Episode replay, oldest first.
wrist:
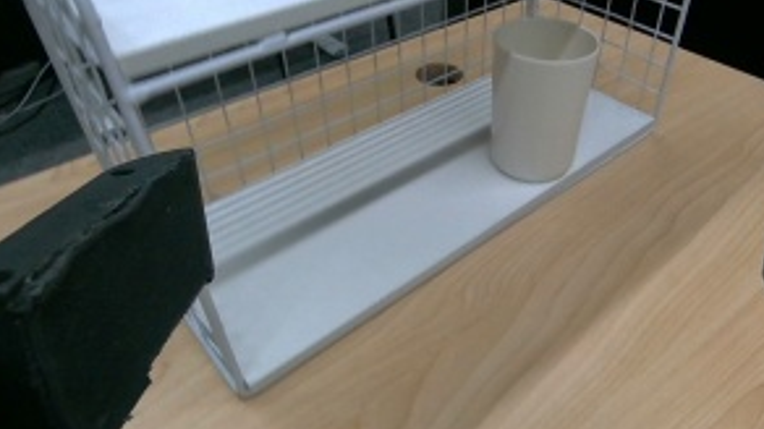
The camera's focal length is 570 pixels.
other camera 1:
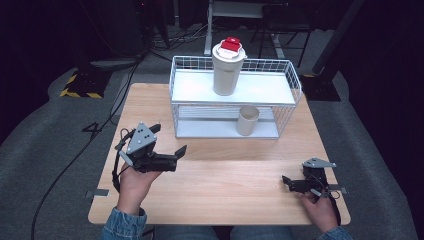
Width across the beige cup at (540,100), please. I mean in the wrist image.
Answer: Around 6.3 centimeters
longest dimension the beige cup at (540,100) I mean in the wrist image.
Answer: Around 11.7 centimeters
